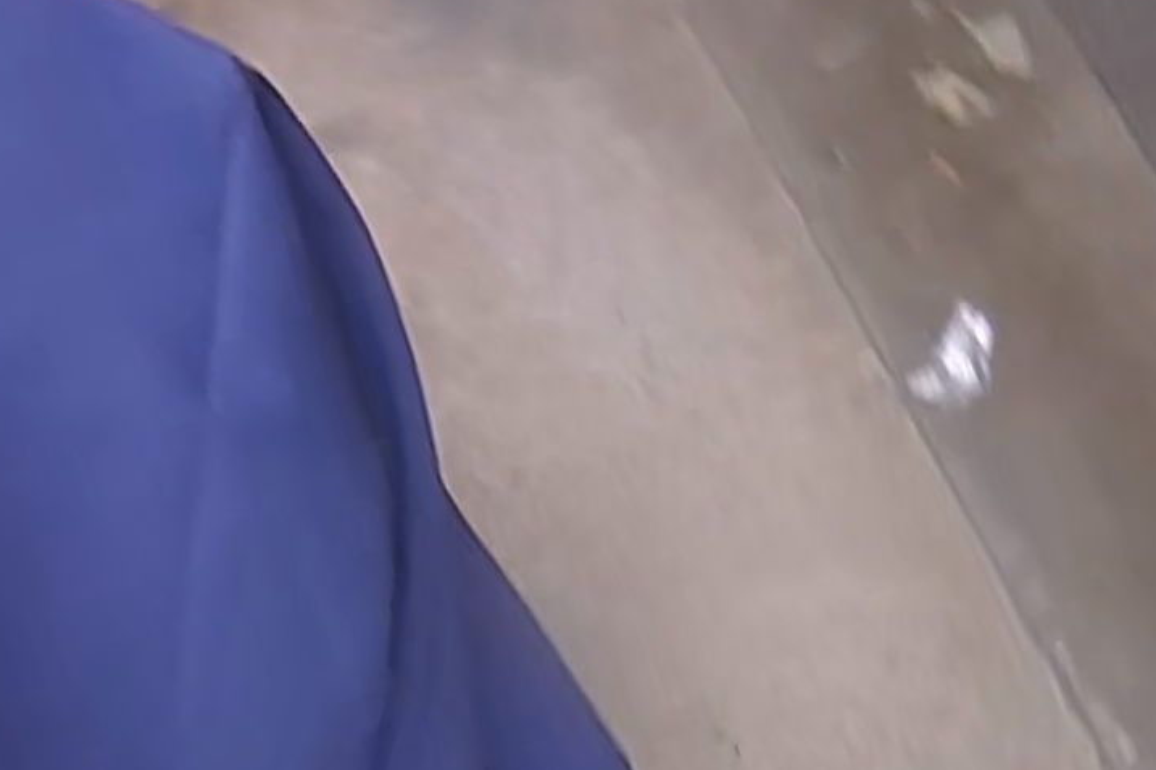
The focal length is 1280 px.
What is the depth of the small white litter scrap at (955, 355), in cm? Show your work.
Endpoints: (985, 312), (921, 404)
True size ≈ 8.5 cm
Apparent size = √((985 - 921)² + (404 - 312)²) = 112 px
Distance = focal length · true size / apparent size = 1280 · 8.5 / 112 = 97.1 cm
